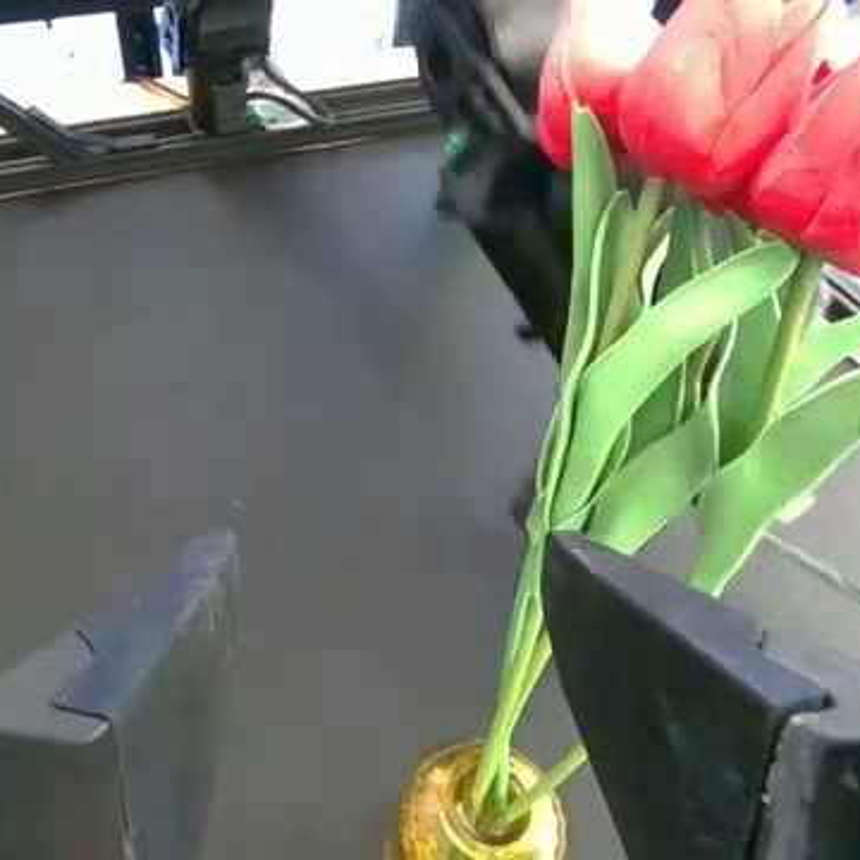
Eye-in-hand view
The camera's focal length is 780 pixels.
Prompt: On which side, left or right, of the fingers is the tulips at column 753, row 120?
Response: right

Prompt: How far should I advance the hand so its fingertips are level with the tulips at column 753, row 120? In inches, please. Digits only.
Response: 2.0

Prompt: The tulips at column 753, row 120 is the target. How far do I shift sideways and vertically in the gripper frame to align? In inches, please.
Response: 2.5 to the right / 2.3 up

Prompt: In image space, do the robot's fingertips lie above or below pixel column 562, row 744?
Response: above

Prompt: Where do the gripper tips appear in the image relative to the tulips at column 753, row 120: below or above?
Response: below

